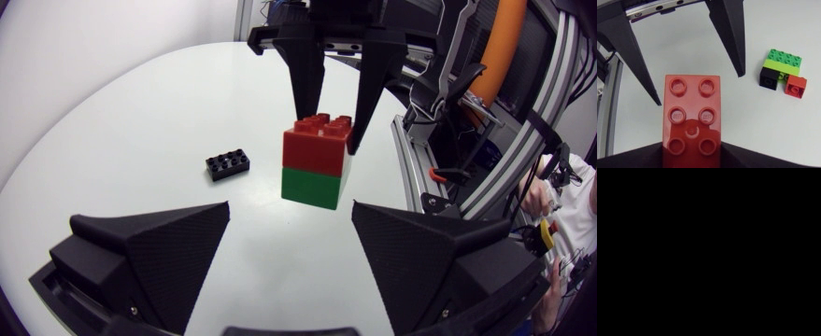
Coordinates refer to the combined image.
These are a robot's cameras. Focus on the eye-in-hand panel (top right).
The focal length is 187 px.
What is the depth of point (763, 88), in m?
0.309
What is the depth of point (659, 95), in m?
0.361
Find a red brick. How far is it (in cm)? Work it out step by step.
Pixel: (694, 119)
Endpoints: (663, 131), (720, 131)
Span in the image = 720 - 663 = 57 px
Physical span ≈ 3.0 cm
Depth = focal length × physical span / span in the image = 187 × 3.0 / 57 = 9.8 cm
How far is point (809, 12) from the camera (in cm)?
38.9
